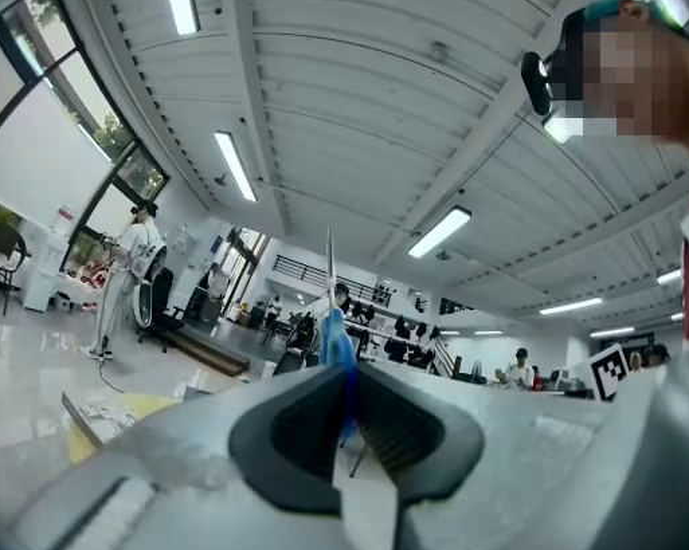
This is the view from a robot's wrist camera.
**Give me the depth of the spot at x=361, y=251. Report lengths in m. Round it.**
The spot at x=361, y=251 has a depth from the camera of 3.84 meters.

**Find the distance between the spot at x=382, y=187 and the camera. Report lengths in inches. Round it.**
From the lens, the spot at x=382, y=187 is about 83 inches away.

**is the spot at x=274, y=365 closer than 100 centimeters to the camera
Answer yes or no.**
No

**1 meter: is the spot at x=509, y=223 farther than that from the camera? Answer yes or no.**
Yes

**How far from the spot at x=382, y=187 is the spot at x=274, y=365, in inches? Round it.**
The 3D distance between the spot at x=274, y=365 and the spot at x=382, y=187 comes to 112 inches.

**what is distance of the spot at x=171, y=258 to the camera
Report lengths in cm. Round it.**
Along the camera's viewing axis, the spot at x=171, y=258 is 264 centimeters out.

